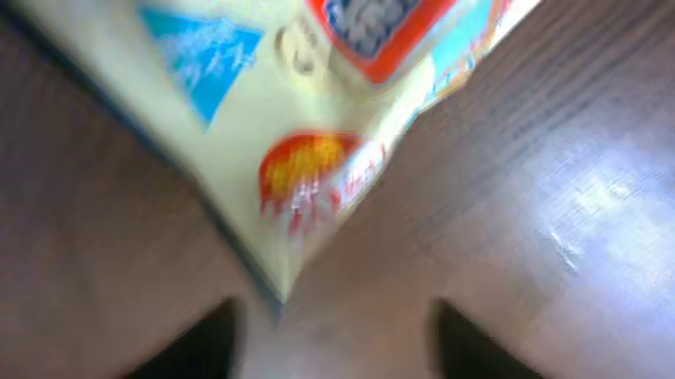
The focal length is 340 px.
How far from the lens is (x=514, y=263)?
16.0 cm

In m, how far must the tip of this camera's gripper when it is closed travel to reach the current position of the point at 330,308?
0.083

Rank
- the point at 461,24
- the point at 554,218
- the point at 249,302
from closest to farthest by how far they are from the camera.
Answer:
the point at 461,24
the point at 554,218
the point at 249,302

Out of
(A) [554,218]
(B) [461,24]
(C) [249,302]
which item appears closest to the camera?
(B) [461,24]

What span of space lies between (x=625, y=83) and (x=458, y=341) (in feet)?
0.436

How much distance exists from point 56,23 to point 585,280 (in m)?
0.258

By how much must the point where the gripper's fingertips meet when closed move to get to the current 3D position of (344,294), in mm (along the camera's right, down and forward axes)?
(5, 18, 75)

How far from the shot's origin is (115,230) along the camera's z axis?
168mm

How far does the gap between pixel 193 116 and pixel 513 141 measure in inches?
5.34

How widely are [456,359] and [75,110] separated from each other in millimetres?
176

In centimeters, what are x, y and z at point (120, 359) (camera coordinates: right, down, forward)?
(-12.2, 9.8, 19.3)

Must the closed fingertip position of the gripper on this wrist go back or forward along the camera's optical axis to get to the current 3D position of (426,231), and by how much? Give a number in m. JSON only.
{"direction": "forward", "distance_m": 0.063}

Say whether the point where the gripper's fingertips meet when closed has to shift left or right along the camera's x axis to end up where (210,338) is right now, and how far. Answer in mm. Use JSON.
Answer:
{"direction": "left", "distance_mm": 25}

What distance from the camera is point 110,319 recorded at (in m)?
0.185

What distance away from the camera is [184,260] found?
6.71 inches

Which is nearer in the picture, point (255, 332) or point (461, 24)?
point (461, 24)

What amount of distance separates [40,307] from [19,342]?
0.101 feet

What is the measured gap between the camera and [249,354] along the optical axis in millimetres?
186

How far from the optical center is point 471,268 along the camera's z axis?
16.2cm

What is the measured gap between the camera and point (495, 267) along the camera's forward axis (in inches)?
6.34

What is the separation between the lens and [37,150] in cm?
15.7

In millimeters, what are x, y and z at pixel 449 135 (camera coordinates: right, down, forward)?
(49, -22, 144)

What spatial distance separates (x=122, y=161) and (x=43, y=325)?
0.377 feet

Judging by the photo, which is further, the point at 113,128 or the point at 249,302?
the point at 249,302

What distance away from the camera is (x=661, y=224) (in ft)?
0.495

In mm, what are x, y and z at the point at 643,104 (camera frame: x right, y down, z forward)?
(125, -34, 136)

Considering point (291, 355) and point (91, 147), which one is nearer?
point (91, 147)
